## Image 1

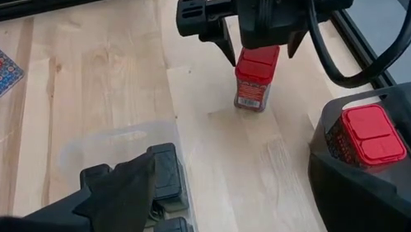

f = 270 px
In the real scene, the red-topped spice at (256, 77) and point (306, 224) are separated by 7.4 inches, point to point.
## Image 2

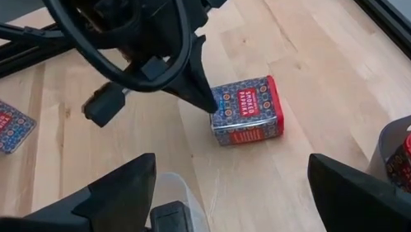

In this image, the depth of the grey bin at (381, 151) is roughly 8.6 inches.
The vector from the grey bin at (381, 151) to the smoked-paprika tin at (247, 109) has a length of 5.4 inches.
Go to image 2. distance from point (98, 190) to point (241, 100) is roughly 10.1 inches
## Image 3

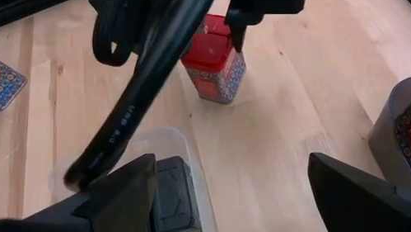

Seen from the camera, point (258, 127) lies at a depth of 12.0 inches.
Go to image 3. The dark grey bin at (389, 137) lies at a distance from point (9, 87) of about 19.2 inches.
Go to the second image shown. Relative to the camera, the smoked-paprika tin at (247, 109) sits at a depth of 12.1 inches.
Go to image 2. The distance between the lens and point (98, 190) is 2.8 inches.
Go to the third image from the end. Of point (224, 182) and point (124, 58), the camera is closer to point (224, 182).
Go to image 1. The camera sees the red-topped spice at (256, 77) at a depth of 12.9 inches.
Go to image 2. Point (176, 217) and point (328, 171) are 6.4 inches apart.
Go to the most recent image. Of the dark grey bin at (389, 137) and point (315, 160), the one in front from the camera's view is point (315, 160).
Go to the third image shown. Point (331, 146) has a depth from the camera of 10.9 inches.
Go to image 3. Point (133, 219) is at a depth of 3.2 inches.
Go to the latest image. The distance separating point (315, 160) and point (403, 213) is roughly 1.6 inches.
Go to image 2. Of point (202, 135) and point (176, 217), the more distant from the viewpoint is point (202, 135).
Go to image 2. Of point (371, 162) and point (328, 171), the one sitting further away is point (371, 162).
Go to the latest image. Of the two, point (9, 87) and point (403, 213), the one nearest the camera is point (403, 213).
